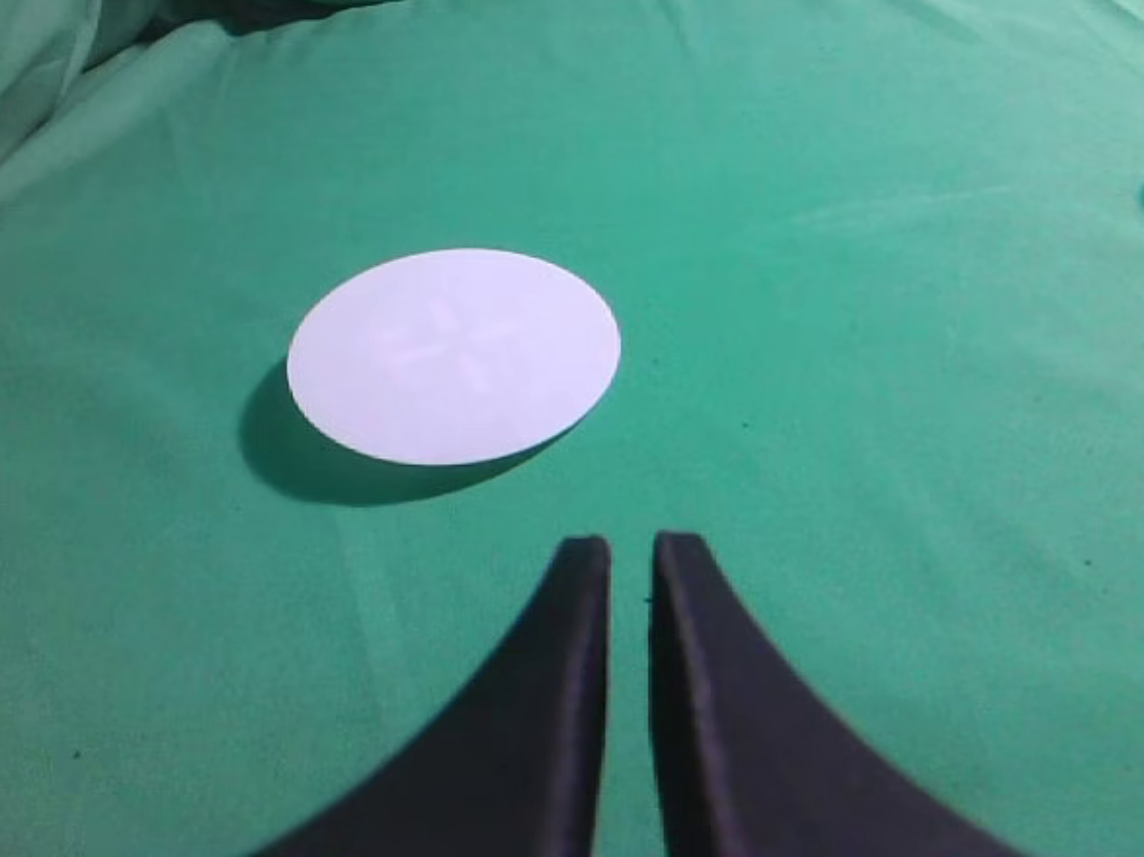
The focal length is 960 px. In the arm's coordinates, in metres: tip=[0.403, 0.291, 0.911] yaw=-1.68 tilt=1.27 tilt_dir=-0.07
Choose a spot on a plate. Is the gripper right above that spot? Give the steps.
Plate: at (455, 356)
Where the gripper would land: below the picture
Error right in the picture ≈ -0.077 m
Error up in the picture ≈ 0.195 m
Picture right, in the arm's axes = (cos(yaw), sin(yaw)) = (cos(-1.68), sin(-1.68)) = (-0.109, -0.994)
Picture up, in the arm's axes = (-sin(yaw), cos(yaw)) = (0.994, -0.109)
Move = error right × picture right + error up × picture up = -0.077 × (-0.109, -0.994) + 0.195 × (0.994, -0.109) = (0.202, 0.055) m
Target = tip + move = (0.403, 0.291) + (0.202, 0.055) = (0.605, 0.346) m
Distance to move = √(0.202² + 0.055²) = 0.209 m
Lined up (within 0.02 m)? 0.209 ≥ 0.02, so no
